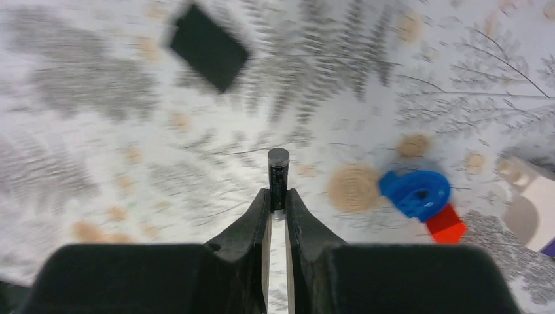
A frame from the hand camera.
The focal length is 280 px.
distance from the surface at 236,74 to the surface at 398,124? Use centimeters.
around 12.2 centimeters
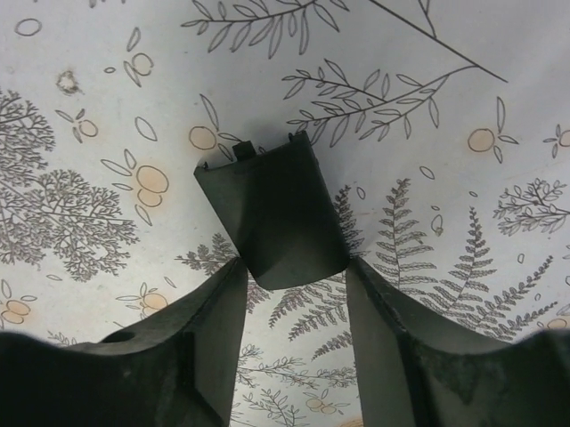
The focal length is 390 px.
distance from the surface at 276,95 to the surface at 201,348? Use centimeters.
around 7.3 centimeters
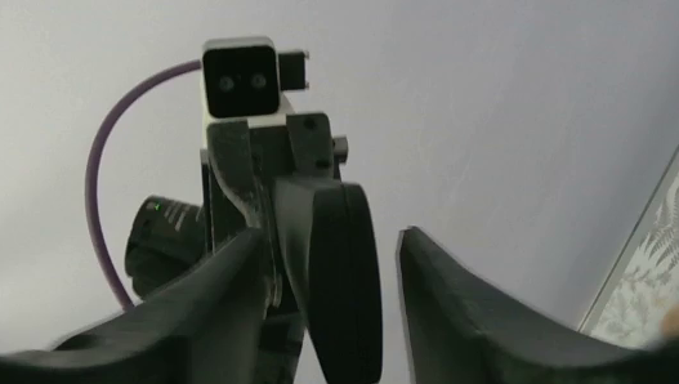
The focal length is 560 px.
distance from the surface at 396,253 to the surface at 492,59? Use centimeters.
around 29.6 centimeters
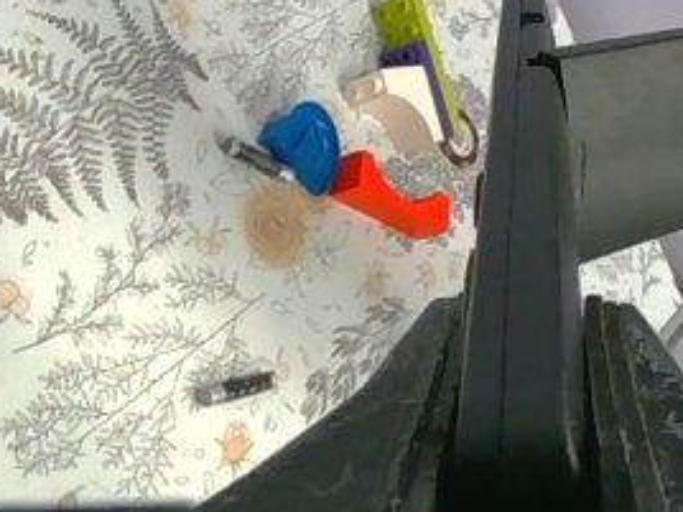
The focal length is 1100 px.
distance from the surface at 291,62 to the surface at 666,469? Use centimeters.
around 57.2 centimeters
